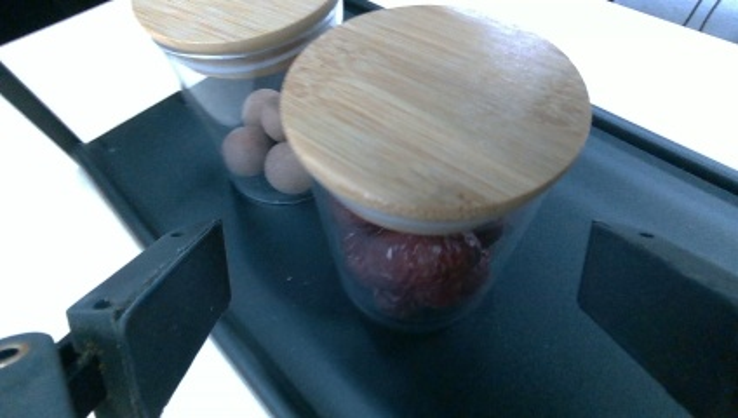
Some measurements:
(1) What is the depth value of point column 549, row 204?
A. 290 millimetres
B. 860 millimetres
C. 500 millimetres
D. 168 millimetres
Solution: D.
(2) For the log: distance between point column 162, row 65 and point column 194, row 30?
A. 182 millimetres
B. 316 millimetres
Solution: A.
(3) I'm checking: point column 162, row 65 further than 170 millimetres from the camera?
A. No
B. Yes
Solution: B.
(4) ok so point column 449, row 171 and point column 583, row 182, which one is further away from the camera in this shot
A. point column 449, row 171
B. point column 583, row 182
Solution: B.
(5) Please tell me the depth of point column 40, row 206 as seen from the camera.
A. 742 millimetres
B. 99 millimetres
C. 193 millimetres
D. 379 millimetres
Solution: C.
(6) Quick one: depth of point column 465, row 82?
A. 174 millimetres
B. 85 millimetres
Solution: B.
